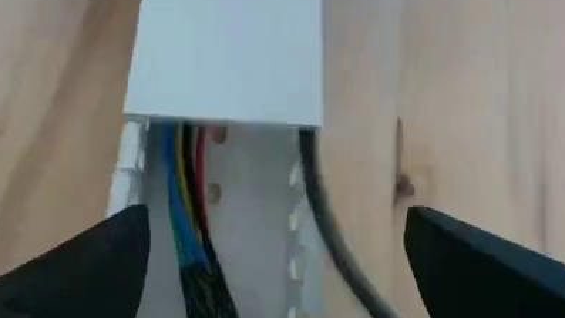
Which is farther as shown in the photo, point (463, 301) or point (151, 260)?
point (151, 260)

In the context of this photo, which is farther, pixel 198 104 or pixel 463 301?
pixel 198 104

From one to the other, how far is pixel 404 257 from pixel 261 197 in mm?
79

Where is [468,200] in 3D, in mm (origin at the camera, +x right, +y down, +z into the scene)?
(69, 15, 182)

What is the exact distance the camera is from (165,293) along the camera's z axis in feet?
0.490

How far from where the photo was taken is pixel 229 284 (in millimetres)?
155

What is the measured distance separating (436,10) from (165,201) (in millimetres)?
145

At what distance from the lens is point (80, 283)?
6.5 centimetres

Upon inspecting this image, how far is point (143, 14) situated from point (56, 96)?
5.6cm

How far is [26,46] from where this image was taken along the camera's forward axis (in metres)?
0.171

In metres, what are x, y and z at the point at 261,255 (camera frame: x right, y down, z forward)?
(-0.008, 0.033, 0.160)

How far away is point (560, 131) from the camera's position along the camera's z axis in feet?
0.655

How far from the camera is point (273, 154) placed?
0.571 feet

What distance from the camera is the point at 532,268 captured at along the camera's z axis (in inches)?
3.11

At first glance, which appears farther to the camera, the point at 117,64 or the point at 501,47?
the point at 501,47

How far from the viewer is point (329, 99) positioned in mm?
187

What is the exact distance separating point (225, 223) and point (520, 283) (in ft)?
0.340
